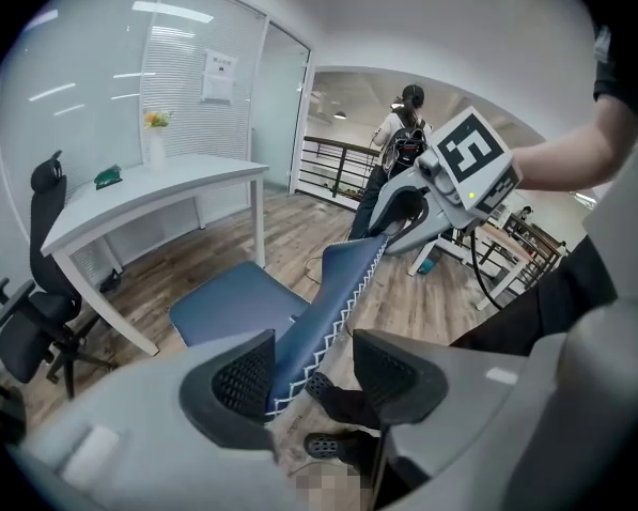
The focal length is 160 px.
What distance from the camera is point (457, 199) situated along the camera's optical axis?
132mm

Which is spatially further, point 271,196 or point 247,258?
point 271,196

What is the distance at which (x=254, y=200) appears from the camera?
872 mm

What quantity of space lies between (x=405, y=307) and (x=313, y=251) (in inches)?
36.87

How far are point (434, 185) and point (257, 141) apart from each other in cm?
227.6

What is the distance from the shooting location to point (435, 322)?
107.6cm

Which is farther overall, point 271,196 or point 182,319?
point 271,196

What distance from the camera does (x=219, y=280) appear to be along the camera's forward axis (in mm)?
575

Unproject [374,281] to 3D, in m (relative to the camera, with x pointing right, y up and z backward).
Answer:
(0.476, -0.225, -1.326)

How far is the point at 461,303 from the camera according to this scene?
128.4 centimetres

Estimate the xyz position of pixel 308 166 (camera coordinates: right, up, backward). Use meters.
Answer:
(-0.189, 1.615, -2.663)

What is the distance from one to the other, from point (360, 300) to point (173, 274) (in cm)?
145.4

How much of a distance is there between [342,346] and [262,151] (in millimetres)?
2376

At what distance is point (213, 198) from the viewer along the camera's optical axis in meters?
1.496

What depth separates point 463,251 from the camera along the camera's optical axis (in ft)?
6.586

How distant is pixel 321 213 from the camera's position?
2.255m

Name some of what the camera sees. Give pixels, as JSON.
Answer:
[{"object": "backrest", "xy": [336, 293]}]

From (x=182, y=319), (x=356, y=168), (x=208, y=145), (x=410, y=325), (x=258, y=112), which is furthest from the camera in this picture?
(x=356, y=168)
